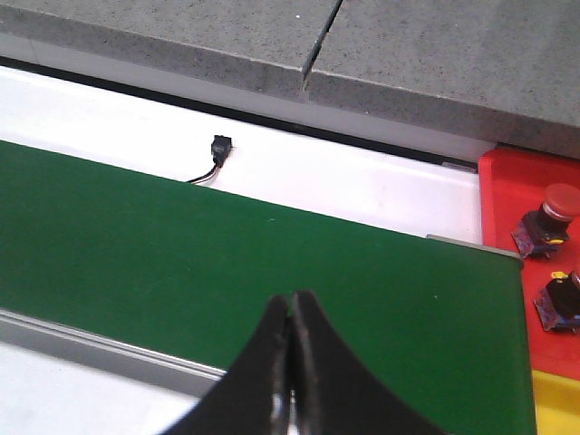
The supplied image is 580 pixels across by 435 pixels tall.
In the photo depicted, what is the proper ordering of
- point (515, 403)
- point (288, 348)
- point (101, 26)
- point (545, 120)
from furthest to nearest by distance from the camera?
point (101, 26) → point (545, 120) → point (515, 403) → point (288, 348)

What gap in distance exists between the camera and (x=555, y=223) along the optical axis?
0.409 meters

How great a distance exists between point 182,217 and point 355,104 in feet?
0.771

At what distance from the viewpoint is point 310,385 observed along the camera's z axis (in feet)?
0.243

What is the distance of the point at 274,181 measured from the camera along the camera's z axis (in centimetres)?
49.6

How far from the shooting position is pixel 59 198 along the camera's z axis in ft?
1.228

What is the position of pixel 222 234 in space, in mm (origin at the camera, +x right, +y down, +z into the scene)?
(-52, 22, 360)

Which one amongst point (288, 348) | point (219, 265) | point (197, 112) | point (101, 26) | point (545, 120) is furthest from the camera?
point (197, 112)

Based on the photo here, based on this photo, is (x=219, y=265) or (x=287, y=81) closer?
(x=219, y=265)

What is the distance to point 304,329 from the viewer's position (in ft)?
0.306

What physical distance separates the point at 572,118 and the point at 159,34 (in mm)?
440

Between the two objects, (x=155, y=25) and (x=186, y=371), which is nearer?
(x=186, y=371)

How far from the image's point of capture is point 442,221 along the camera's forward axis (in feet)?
1.557

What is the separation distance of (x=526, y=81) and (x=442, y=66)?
0.295 feet

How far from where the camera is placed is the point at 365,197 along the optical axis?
0.489 meters

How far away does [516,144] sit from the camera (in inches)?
18.70

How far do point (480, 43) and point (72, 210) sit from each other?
1.568ft

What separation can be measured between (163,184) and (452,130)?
1.004 ft

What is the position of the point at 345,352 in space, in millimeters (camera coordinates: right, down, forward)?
(11, 27, 84)

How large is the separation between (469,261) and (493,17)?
0.380 m

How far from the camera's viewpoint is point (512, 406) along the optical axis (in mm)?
288

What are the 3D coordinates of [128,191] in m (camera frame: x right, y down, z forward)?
(-0.136, -0.013, 0.382)

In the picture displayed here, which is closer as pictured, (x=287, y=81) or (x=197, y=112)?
(x=287, y=81)
